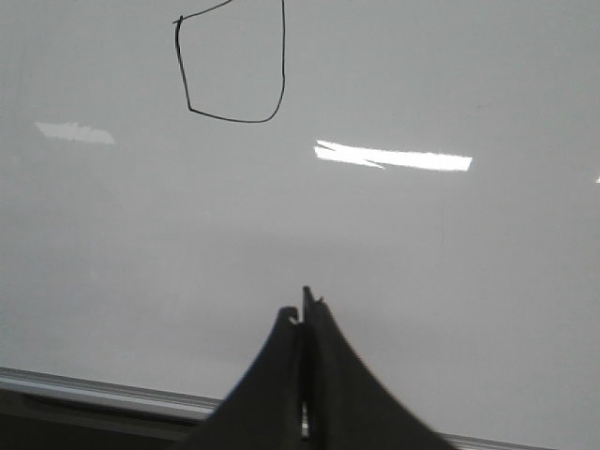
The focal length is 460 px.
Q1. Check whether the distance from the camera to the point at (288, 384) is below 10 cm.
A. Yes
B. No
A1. A.

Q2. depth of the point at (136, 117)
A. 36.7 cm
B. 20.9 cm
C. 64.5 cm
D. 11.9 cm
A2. A.

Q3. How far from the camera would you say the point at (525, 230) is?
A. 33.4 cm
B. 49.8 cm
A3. A.

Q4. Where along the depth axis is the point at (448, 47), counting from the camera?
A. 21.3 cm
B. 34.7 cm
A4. B.

